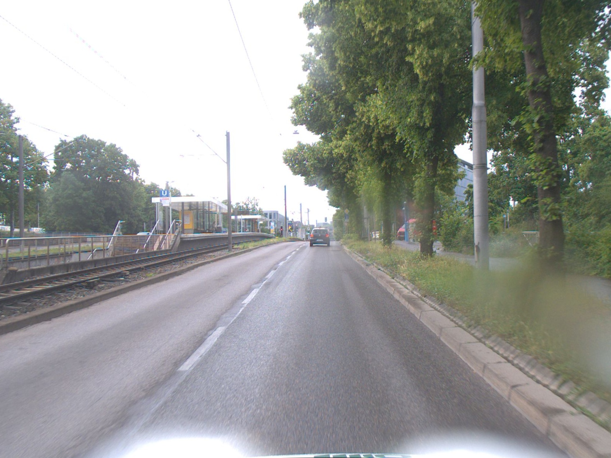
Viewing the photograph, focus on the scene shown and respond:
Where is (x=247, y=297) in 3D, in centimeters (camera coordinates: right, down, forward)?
(-130, 146, 1393)

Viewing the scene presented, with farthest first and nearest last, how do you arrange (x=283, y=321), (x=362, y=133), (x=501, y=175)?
(x=501, y=175) → (x=362, y=133) → (x=283, y=321)

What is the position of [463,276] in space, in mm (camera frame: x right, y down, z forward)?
(3635, 1054, 14086)

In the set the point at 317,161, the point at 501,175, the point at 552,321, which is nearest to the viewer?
the point at 552,321

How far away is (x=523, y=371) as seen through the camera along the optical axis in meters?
6.02

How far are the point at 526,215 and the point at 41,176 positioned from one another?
5132cm

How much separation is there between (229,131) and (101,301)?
27962 mm

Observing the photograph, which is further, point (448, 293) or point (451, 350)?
point (448, 293)

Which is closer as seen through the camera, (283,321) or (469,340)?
(469,340)

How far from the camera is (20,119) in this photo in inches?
2502

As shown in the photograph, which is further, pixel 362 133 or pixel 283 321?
pixel 362 133

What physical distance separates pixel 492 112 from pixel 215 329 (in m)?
10.9

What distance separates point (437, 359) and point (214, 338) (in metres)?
3.19

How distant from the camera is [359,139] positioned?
1193 inches

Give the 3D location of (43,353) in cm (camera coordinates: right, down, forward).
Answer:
(-334, 152, 804)

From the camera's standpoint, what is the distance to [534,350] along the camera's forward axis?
20.7 feet

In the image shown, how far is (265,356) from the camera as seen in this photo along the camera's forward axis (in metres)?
7.65

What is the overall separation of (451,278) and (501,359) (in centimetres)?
738

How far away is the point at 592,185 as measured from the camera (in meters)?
45.2

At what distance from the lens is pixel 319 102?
3069 centimetres

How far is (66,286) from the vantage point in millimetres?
17118

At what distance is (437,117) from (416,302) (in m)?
8.70

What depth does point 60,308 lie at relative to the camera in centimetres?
1134
